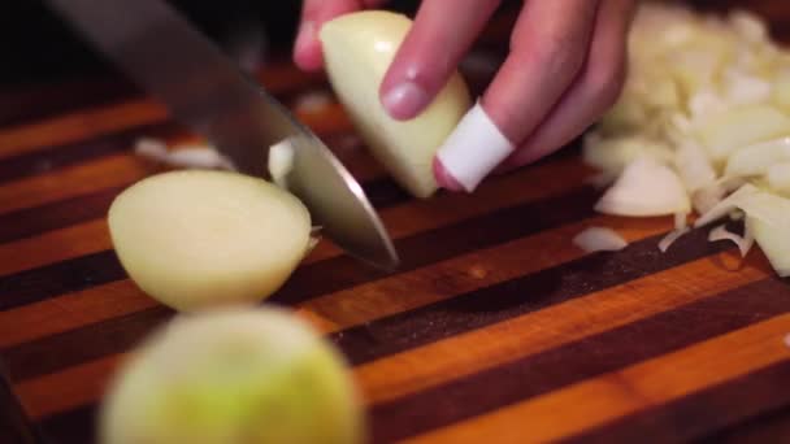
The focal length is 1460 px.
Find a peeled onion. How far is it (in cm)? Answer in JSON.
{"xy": [209, 238], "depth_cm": 51.6}
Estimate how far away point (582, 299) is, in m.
0.53
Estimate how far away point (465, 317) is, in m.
0.52
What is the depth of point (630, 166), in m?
0.59
